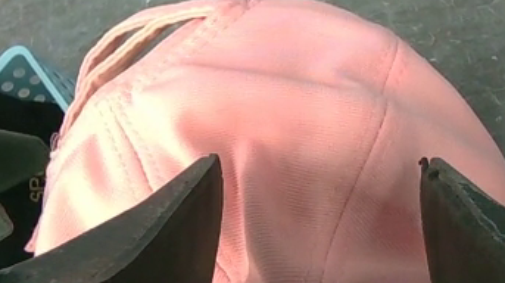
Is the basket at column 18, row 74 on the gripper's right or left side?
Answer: left
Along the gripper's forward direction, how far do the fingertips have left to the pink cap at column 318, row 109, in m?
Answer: about 0.022 m
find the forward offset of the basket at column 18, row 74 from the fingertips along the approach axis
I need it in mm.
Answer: about 230 mm
